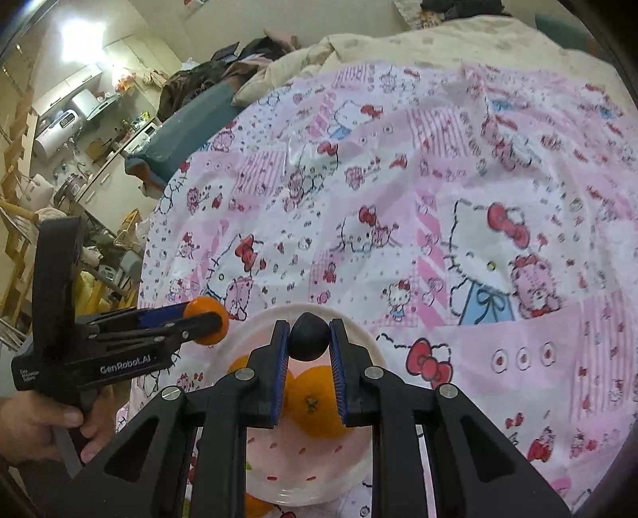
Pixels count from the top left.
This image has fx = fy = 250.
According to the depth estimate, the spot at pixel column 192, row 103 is 496 millimetres from the camera.
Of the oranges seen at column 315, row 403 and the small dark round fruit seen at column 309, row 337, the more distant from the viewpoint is the oranges.
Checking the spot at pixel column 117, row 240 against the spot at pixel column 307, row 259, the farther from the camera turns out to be the spot at pixel column 117, row 240.
